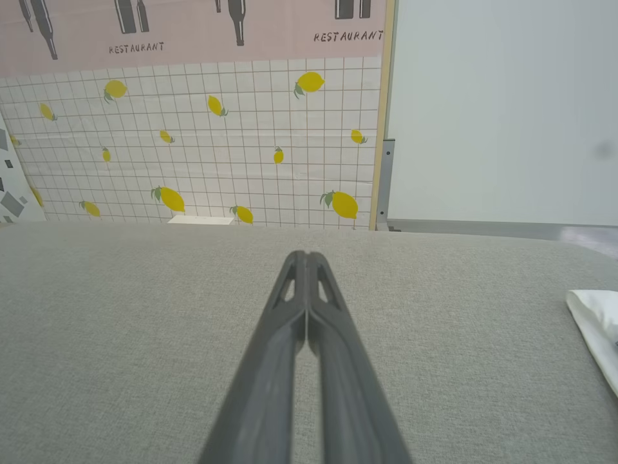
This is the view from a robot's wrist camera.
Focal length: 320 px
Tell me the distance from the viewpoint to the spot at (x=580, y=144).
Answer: 0.975 m from the camera.
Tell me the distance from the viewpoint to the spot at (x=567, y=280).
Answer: 0.385 m from the camera.
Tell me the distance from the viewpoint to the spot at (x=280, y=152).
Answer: 0.952 m from the camera.
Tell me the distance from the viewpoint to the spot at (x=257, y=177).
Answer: 0.997 m from the camera.
